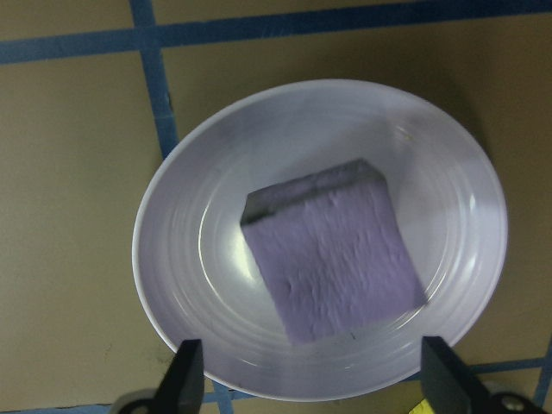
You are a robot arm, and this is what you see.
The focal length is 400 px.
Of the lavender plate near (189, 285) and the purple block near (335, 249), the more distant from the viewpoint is the lavender plate.
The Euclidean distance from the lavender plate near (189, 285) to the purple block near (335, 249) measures 4.0 inches.
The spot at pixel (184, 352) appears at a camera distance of 5.3 inches.
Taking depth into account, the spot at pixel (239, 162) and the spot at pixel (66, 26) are 4.0 inches apart.
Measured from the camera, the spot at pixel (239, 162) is 8.2 inches away.
